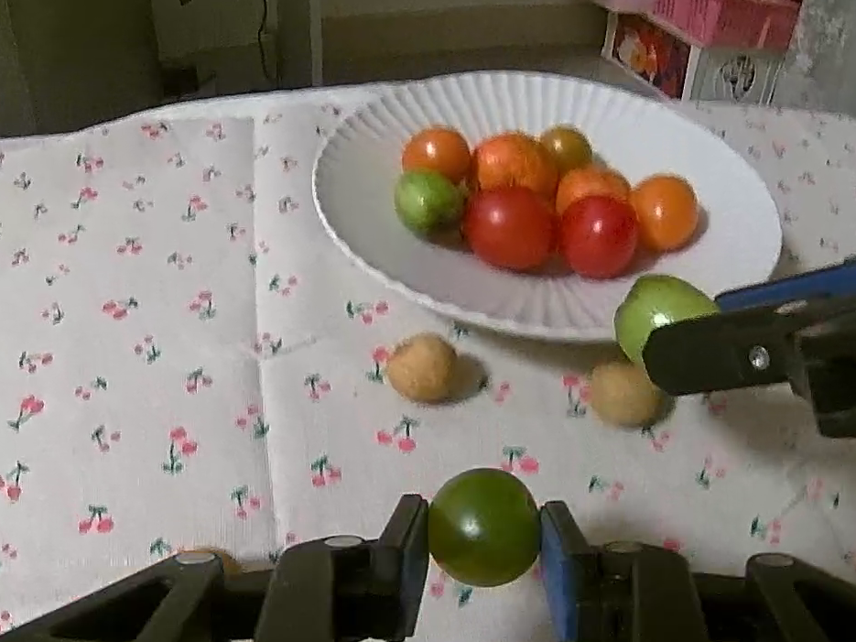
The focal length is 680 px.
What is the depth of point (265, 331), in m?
0.27
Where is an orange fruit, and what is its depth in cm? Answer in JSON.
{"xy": [667, 212], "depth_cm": 27.8}
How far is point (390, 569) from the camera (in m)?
0.10
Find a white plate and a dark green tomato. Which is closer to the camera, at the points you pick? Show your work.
White plate: at (637, 137), depth: about 34.2 cm
Dark green tomato: at (484, 514), depth: about 13.9 cm
Depths: 13.9 < 34.2
Closer: dark green tomato
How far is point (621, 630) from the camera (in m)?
0.10
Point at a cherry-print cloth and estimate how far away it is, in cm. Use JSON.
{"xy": [128, 356], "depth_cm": 25.1}
